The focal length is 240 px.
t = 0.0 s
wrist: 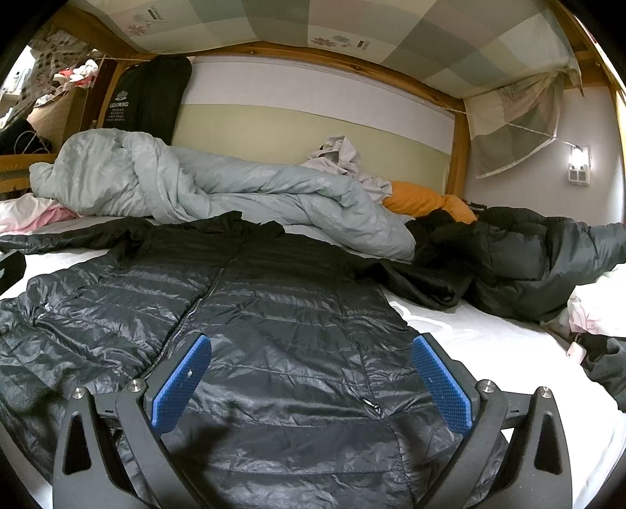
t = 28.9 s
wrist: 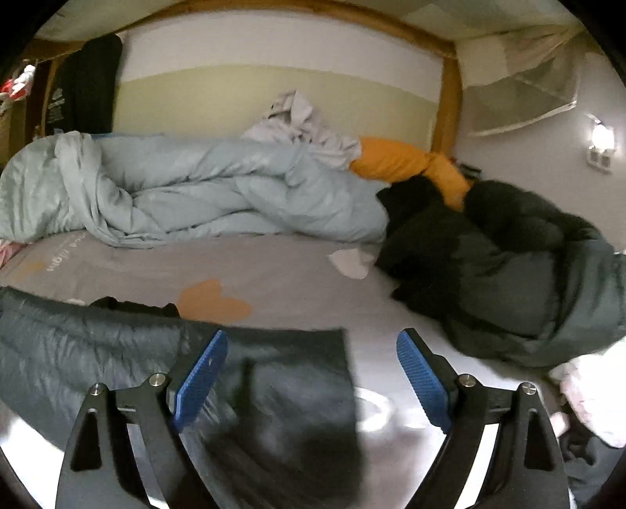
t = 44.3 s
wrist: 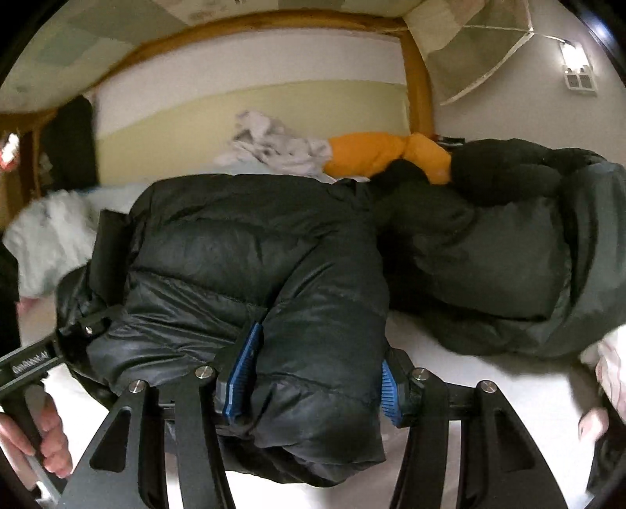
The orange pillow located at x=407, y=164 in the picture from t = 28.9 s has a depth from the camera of 73 cm.
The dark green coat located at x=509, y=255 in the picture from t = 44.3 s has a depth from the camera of 16 cm.
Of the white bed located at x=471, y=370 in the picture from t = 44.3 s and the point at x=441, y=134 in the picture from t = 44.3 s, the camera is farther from the point at x=441, y=134 in the picture from t = 44.3 s.
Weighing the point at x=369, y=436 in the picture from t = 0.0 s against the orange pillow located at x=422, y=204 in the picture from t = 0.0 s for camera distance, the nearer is the point at x=369, y=436 in the picture from t = 0.0 s.
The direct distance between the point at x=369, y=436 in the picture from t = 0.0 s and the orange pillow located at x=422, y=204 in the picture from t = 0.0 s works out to 98 cm.
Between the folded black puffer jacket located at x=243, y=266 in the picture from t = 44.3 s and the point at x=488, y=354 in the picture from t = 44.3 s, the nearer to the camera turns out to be the folded black puffer jacket located at x=243, y=266 in the picture from t = 44.3 s.
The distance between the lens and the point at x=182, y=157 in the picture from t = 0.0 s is 73 cm.
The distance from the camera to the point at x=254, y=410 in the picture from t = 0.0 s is 13 cm.
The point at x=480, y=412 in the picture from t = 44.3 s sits 5 cm from the camera.
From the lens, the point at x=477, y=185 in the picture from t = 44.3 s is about 37 cm away.
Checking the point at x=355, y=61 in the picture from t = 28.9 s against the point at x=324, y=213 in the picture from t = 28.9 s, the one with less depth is the point at x=324, y=213 in the picture from t = 28.9 s.
